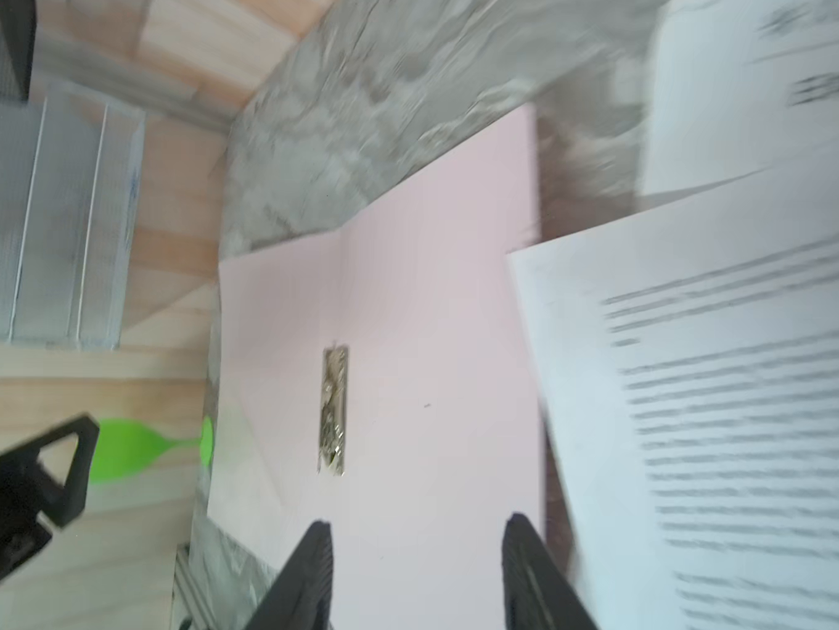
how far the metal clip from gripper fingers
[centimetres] 27.2 centimetres
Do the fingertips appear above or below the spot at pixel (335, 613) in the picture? above
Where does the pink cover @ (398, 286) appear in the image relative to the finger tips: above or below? above
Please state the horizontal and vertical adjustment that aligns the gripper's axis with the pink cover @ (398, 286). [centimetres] 0.5 centimetres left / 3.8 centimetres down
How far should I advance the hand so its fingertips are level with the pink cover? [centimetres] 21.8 centimetres
